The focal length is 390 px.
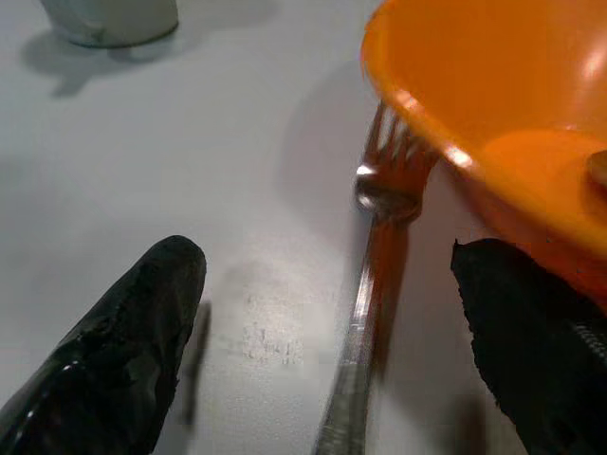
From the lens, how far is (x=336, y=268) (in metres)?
0.123

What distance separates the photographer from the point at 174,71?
0.200m

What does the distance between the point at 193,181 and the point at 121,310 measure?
8.8 centimetres

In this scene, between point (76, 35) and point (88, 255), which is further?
point (76, 35)

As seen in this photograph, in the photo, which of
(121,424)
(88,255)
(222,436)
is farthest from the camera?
(88,255)

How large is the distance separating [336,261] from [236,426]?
0.056 metres

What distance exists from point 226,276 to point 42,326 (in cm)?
5.3

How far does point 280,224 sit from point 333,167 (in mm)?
35

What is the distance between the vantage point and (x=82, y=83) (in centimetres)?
19.3

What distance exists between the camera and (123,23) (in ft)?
0.686

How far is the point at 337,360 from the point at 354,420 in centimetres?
1.6

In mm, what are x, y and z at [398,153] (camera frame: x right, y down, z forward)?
(37, -28, 151)

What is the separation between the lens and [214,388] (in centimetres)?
10.0

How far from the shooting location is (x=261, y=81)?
192 millimetres

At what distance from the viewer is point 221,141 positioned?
162mm

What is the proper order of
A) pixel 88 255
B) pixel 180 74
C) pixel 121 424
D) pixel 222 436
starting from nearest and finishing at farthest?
1. pixel 121 424
2. pixel 222 436
3. pixel 88 255
4. pixel 180 74

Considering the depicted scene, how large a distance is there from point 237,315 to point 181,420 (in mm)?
30

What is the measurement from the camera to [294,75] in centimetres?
19.4

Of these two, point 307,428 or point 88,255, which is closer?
point 307,428

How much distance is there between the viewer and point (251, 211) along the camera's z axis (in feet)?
0.454

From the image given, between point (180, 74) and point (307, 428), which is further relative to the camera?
point (180, 74)

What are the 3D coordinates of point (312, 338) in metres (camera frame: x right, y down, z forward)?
(0.003, 0.032, 0.108)

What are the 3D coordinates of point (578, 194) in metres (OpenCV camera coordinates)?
(0.098, -0.011, 0.137)
